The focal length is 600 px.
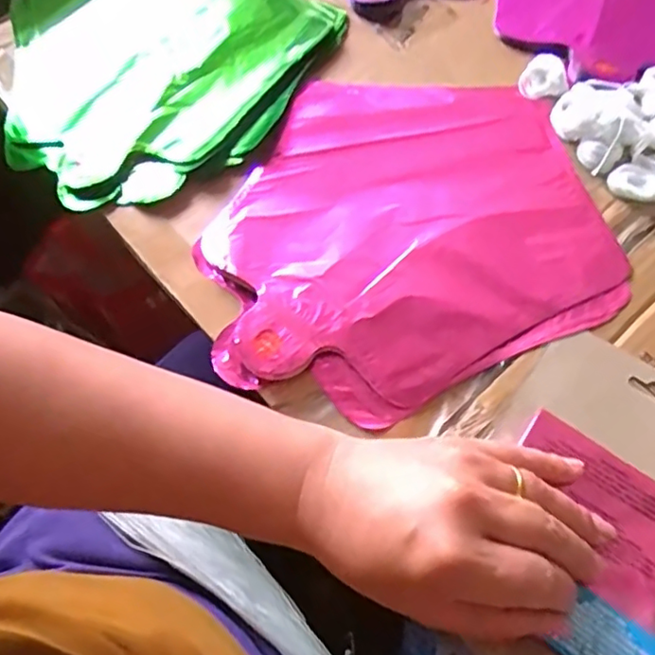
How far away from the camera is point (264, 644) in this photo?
1.364 feet

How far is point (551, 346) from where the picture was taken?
1.094 ft

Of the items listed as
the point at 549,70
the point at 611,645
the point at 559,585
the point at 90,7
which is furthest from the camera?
the point at 90,7

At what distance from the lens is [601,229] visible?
36.4cm

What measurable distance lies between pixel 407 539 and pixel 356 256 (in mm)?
178

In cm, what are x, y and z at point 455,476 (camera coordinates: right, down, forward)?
(5.0, 5.8, 23.6)

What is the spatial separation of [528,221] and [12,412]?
0.973 ft

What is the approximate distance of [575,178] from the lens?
0.39 metres

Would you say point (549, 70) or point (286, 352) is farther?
point (549, 70)

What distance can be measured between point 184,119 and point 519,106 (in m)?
0.23

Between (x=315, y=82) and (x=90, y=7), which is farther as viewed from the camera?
(x=90, y=7)

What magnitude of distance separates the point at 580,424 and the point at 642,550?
2.58 inches

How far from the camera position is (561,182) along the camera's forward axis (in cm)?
38.4

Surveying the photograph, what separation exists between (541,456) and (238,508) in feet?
0.46

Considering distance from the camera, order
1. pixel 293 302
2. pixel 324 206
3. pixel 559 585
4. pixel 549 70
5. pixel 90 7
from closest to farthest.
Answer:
pixel 559 585 < pixel 293 302 < pixel 324 206 < pixel 549 70 < pixel 90 7

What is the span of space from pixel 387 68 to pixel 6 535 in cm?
46.0

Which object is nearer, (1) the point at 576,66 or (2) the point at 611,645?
(2) the point at 611,645

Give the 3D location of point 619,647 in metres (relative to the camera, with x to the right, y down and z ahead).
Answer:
(0.125, 0.137, 0.258)

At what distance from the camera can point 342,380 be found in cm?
32.7

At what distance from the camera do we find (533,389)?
32.3cm

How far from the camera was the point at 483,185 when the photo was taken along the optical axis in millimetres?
385

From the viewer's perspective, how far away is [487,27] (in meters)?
0.47

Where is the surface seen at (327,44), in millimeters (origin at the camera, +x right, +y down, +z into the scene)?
(0, -217, 463)
